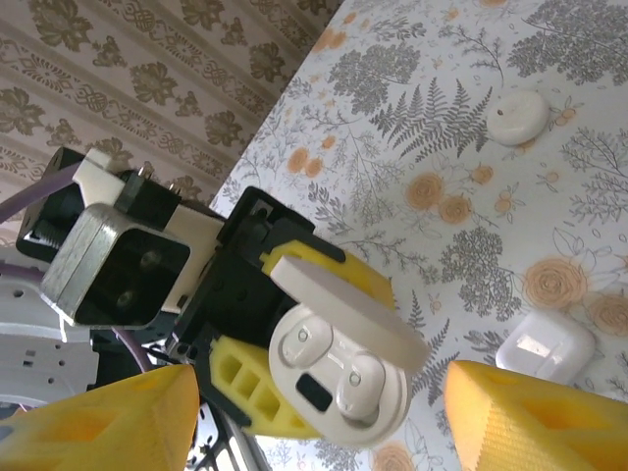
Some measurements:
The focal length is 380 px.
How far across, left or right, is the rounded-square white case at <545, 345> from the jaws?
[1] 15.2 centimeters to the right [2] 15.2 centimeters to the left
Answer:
[1]
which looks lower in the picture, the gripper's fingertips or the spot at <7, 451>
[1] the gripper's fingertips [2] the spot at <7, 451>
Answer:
[2]
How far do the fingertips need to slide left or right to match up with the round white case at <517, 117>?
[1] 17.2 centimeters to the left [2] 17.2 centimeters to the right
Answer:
[2]
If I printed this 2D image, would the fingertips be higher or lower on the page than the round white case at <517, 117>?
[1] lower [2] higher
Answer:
[1]
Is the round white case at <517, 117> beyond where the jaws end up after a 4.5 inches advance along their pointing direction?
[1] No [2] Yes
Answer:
[2]
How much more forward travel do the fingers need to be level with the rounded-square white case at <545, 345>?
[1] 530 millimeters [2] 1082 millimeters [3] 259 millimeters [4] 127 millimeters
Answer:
[4]
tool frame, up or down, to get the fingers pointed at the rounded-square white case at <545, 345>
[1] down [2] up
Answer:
[1]
